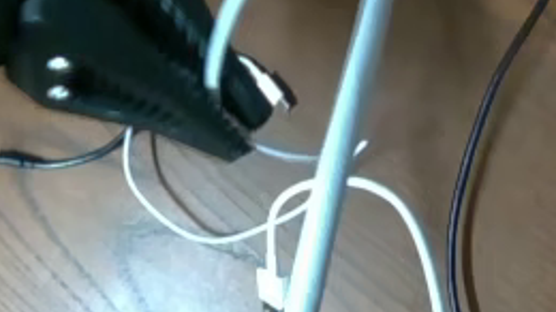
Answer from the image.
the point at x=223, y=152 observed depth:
9 in.
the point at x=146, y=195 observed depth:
16 in.
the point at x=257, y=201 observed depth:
15 in.
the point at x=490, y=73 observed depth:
15 in.
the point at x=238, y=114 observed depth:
9 in.
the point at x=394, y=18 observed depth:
15 in.
